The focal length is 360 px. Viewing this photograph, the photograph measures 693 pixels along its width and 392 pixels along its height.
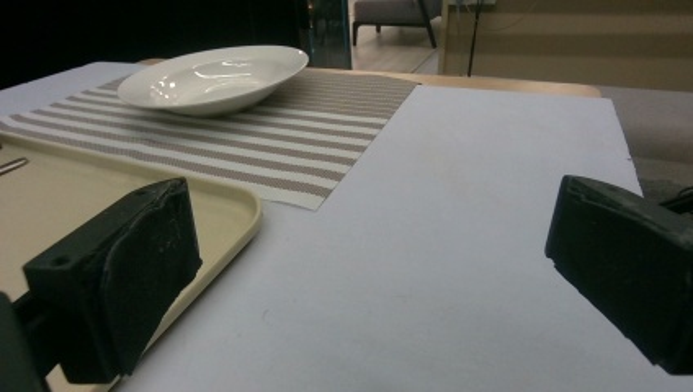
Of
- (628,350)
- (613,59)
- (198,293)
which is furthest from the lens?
(613,59)

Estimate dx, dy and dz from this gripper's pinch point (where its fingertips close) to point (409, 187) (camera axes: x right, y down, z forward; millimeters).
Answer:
(37, -13, 142)

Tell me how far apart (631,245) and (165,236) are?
9.0 cm

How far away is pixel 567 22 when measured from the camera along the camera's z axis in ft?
4.047

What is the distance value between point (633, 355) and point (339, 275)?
132mm

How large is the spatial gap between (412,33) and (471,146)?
3.729 m

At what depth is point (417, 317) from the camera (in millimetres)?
167

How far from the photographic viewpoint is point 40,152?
1.107 feet

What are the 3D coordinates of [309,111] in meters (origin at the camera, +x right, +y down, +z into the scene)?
(-0.039, -0.090, 0.381)

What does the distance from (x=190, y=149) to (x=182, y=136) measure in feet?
0.120

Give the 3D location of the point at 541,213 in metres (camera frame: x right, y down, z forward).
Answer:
(0.121, 0.011, 0.218)

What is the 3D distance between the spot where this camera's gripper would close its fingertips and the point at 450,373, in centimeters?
8.0

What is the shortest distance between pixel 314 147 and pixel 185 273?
9.38 inches

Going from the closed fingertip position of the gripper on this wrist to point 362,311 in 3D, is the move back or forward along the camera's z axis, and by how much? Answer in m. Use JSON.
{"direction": "forward", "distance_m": 0.061}

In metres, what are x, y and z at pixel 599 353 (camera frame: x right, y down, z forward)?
(0.103, 0.064, 0.144)

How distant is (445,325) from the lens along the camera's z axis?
0.162m

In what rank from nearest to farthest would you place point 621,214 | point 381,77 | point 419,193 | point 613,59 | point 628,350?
1. point 621,214
2. point 628,350
3. point 419,193
4. point 381,77
5. point 613,59

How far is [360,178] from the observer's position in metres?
0.268

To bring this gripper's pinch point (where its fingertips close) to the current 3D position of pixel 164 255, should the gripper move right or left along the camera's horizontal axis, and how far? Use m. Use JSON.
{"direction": "left", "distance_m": 0.047}

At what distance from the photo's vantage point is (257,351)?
0.525ft

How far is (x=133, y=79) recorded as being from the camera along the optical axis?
0.412 m

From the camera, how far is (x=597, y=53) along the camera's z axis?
1.251m

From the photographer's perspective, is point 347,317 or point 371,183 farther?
point 371,183

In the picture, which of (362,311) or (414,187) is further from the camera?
(414,187)

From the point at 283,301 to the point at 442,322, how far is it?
0.079m

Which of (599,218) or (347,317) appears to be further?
(347,317)

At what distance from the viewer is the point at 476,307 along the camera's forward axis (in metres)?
0.168
